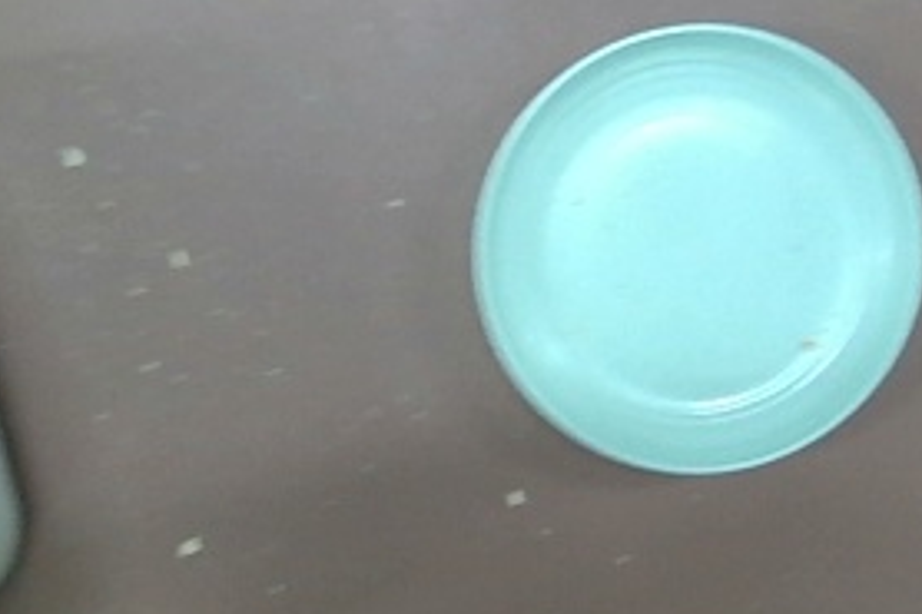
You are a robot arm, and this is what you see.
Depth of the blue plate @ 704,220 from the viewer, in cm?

58.1 cm

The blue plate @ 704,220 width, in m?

0.201 m

